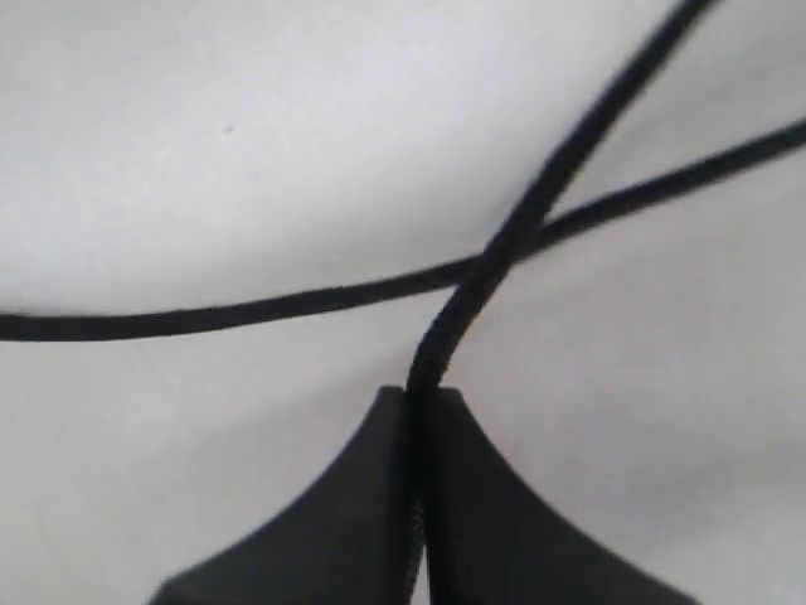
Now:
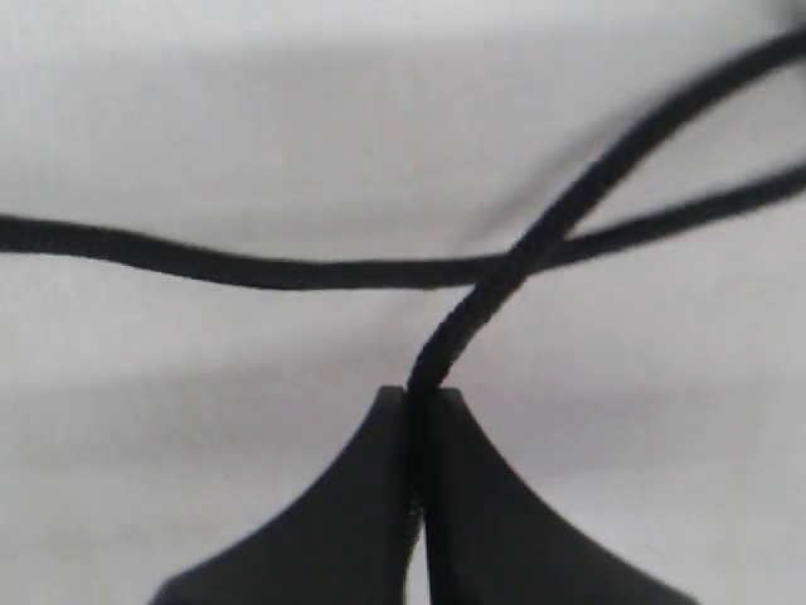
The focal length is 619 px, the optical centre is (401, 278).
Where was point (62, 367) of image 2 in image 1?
[182, 547]
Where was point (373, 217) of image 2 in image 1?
[366, 369]
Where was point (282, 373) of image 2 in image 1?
hidden
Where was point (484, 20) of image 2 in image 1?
[391, 205]
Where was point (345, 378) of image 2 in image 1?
hidden
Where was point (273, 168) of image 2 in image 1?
[281, 356]
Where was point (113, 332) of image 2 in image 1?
[209, 510]
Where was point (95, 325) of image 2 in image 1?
[195, 509]
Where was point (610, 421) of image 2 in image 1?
[644, 487]
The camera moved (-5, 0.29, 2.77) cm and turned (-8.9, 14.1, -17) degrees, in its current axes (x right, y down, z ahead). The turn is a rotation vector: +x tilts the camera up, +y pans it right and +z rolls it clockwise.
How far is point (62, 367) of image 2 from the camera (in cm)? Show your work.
In image 1: (182, 547)
Lens distortion: small
Without the rotation = (182, 547) rotated by (8.9, -14.1, 17) degrees = (-57, 365)
Shift in x = -57 - 62 = -119 px
Pixels from centre = -57 - 401 = -458 px
Depth = (focal length · move right - pixels from centre · move ahead) / shift = (619 · (-5) - (-458) · 2.77) / (-119) = (-3095 - (-1268.66)) / (-119) = -1826.34 / (-119) = 15.3 cm
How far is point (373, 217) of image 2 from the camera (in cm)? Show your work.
In image 1: (366, 369)
Lens distortion: small
Without the rotation = (366, 369) rotated by (8.9, -14.1, 17) degrees = (199, 237)
Shift in x = 199 - 373 = -174 px
Pixels from centre = 199 - 401 = -202 px
Depth = (focal length · move right - pixels from centre · move ahead) / shift = (619 · (-5) - (-202) · 2.77) / (-174) = (-3095 - (-559.54)) / (-174) = -2535.46 / (-174) = 14.6 cm
